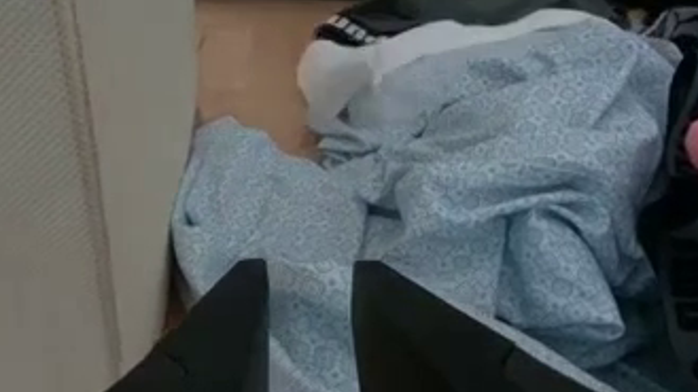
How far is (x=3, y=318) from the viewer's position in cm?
16.5

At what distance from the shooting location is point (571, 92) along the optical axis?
1.069ft

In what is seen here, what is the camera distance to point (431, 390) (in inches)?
2.95

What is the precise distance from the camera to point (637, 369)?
0.28 metres

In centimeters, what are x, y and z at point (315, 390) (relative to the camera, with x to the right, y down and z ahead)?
(-1.3, 6.9, 24.7)

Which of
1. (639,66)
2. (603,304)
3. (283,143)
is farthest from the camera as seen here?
(283,143)

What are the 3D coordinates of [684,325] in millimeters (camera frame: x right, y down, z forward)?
(113, 44, 255)

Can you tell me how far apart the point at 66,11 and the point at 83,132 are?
26 mm

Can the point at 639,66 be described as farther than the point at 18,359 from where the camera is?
Yes

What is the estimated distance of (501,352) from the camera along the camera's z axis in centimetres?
7.7

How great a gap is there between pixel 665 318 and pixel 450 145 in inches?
4.58

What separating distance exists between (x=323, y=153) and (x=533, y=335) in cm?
18.5

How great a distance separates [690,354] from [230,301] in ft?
0.69

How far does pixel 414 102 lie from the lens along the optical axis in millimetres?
391

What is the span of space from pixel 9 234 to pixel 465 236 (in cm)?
17.2

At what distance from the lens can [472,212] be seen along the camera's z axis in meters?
0.27

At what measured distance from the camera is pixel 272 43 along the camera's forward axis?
572mm

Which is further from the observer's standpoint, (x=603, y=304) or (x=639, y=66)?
(x=639, y=66)

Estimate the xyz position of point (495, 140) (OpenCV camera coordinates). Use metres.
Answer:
(0.060, -0.024, 0.302)

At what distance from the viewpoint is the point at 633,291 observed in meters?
0.28

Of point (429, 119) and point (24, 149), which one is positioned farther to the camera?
point (429, 119)

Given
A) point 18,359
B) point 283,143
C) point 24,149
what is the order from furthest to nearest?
point 283,143 → point 18,359 → point 24,149

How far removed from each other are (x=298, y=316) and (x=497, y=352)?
17.8cm
